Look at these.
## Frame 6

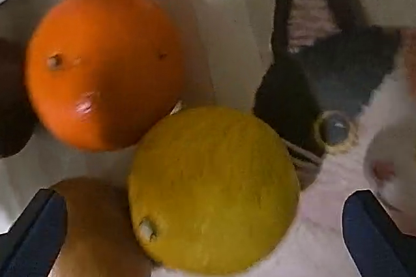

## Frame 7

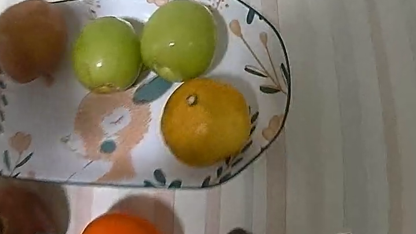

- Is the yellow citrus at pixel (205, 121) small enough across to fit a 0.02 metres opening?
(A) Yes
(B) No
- B
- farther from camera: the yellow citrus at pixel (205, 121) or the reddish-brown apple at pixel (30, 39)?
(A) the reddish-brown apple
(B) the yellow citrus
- A
